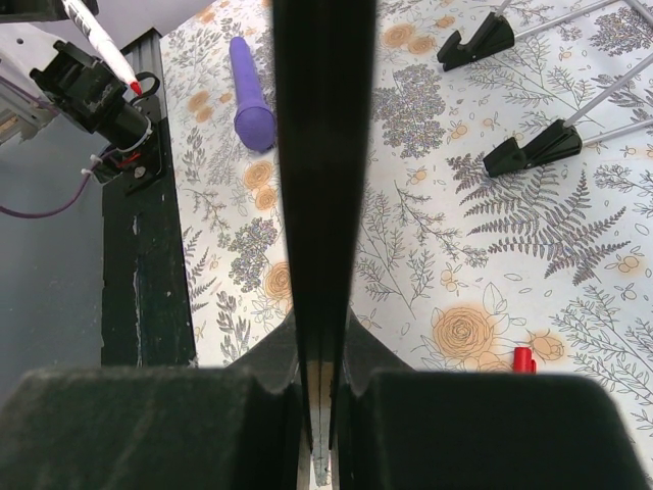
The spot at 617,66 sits 34.3 cm from the camera.
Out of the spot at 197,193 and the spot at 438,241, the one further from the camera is the spot at 197,193.
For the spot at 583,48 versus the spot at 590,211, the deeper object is the spot at 583,48.
